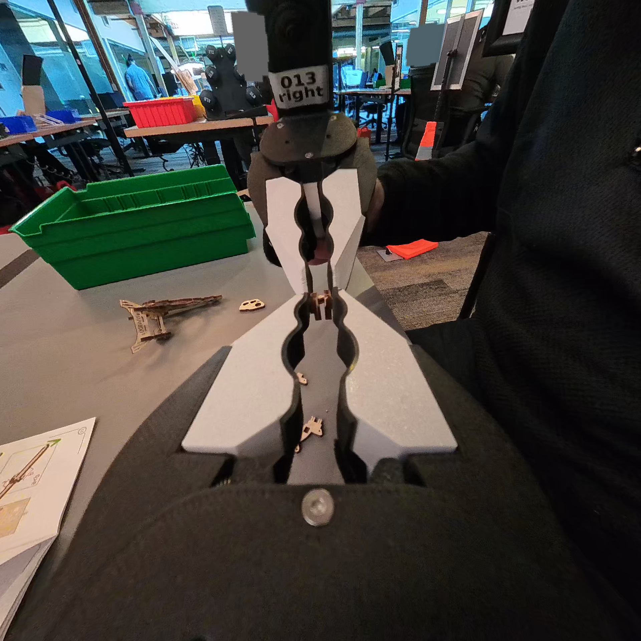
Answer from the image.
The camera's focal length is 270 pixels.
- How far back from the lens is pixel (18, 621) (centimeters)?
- 15.0 centimeters
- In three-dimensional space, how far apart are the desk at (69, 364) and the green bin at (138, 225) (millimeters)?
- 199 millimeters
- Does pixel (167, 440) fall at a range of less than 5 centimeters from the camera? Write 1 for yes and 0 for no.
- 0
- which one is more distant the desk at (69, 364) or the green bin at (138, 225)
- the green bin
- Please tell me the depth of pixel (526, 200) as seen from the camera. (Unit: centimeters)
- 19.3 centimeters
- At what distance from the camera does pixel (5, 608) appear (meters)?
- 0.143 meters
